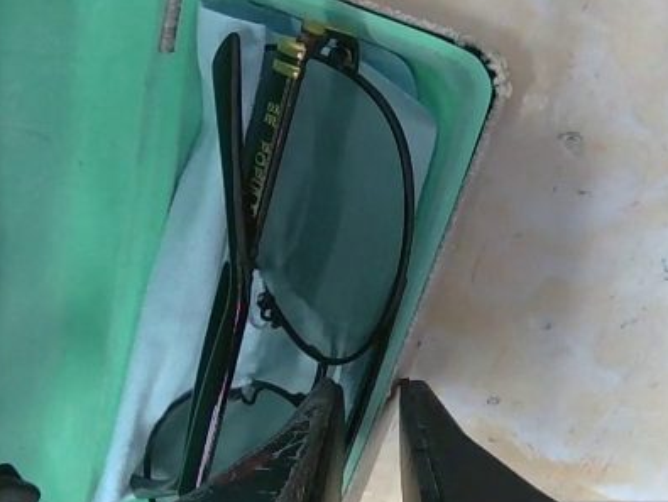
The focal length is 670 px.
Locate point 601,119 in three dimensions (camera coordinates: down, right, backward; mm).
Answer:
(-25, 50, -123)

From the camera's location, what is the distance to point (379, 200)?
0.127 meters

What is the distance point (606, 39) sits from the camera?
119mm

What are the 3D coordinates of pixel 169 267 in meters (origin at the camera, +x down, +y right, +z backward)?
(0.004, -0.035, -0.148)

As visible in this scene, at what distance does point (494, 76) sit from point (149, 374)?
0.100m

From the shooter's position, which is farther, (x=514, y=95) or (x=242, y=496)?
(x=514, y=95)

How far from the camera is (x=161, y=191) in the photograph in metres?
0.145

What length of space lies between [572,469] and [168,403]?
95 millimetres

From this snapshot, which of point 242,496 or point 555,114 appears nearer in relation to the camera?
point 242,496

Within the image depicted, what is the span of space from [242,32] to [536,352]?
87mm

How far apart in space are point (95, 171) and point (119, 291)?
0.028 meters

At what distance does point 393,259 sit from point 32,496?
7.9 centimetres

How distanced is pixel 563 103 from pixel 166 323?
96mm

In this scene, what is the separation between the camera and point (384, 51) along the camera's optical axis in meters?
0.118

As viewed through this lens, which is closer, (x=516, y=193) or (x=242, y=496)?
(x=242, y=496)

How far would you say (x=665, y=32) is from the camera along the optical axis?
0.115 metres

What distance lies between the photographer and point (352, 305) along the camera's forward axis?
13.4 cm

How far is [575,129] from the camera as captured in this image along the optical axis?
0.125 m

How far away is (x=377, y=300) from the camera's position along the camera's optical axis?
5.21 inches

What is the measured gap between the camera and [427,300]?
0.479ft

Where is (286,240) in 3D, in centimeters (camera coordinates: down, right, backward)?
(-0.2, -0.9, -13.5)
